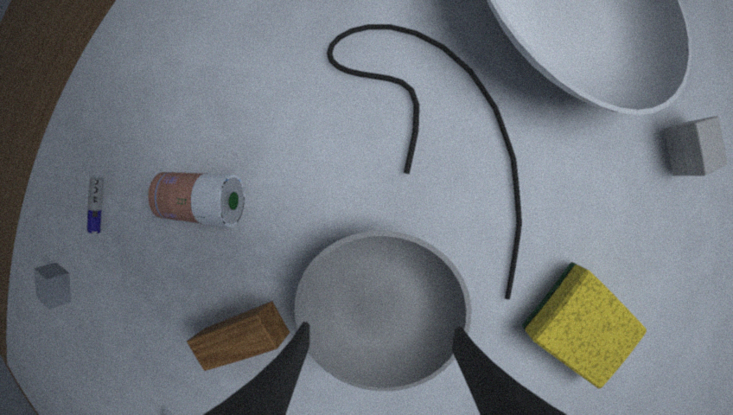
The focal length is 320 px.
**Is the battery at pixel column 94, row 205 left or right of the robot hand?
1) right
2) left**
2

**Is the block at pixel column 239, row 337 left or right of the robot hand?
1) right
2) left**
2

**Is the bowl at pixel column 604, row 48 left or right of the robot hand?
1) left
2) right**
2

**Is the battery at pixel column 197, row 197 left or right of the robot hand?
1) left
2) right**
1

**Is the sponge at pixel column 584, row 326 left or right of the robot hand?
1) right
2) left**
1

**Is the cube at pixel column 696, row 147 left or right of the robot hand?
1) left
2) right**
2

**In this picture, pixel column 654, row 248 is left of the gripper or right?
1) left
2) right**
2

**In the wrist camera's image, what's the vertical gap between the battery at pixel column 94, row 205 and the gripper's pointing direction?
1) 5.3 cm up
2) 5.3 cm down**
1

